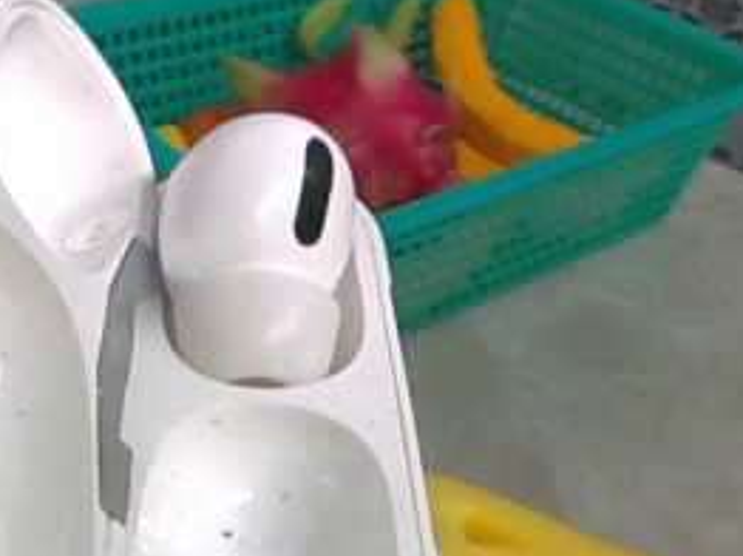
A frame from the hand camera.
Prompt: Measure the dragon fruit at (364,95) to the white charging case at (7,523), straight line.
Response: approx. 50.9 centimetres

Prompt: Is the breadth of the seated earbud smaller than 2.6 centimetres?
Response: yes

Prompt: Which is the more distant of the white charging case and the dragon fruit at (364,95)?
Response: the dragon fruit

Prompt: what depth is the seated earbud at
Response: approx. 8.1 centimetres

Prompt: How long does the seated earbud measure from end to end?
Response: approx. 2.0 centimetres

